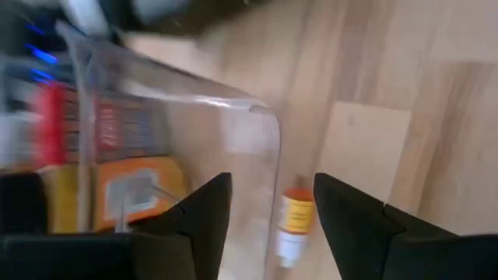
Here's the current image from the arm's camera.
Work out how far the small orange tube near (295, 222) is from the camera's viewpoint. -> 147 mm.
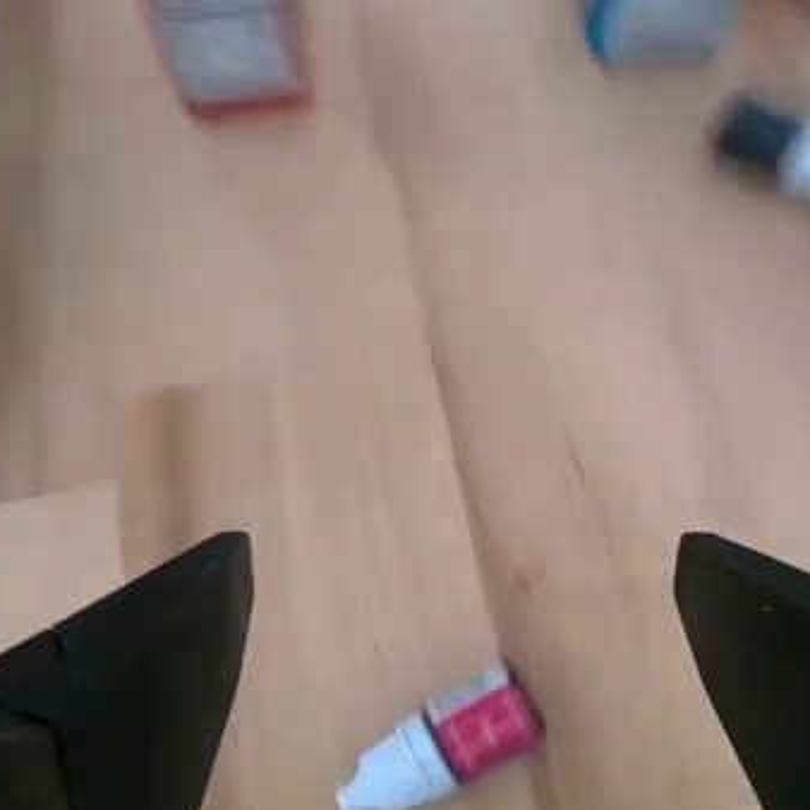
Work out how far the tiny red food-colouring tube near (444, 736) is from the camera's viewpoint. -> 169 mm.
